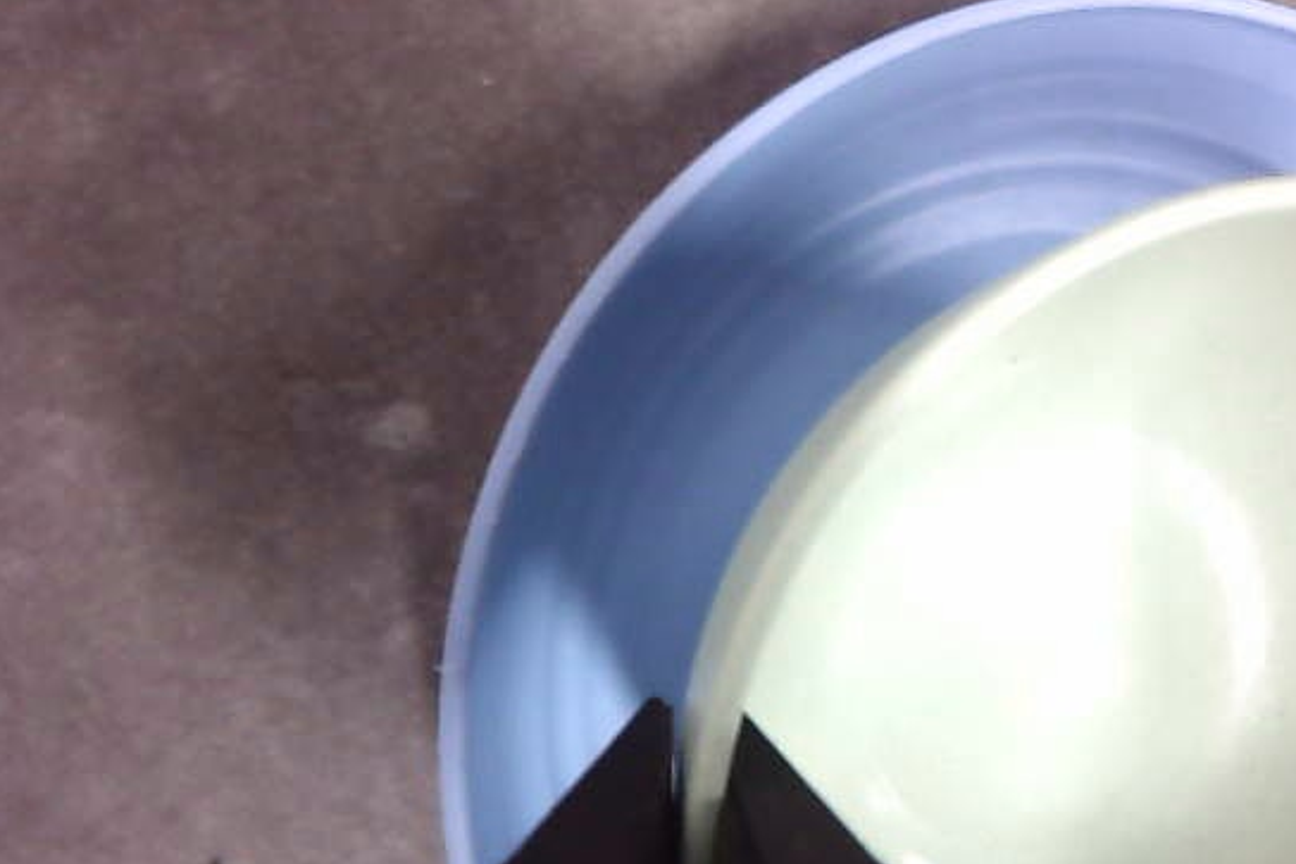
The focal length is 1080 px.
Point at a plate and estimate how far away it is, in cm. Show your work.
Location: (677, 398)
Edges: (448, 620), (1285, 9)
Size in pixels = √((1285 − 448)² + (620 − 9)²) = 1036 px
Physical size ≈ 15.2 cm
Depth = focal length × physical size / size in pixels = 1080 × 15.2 / 1036 = 15.8 cm
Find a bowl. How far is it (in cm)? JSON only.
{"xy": [1104, 610], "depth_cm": 14.4}
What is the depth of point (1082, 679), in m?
0.144
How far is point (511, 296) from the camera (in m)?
0.164
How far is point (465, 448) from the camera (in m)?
0.164
